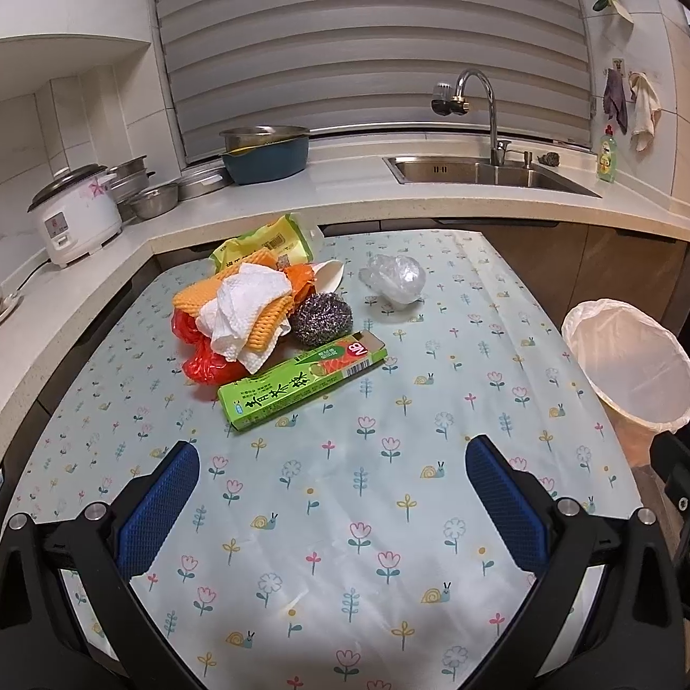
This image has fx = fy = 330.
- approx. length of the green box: 169 mm
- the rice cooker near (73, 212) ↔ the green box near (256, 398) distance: 725 mm
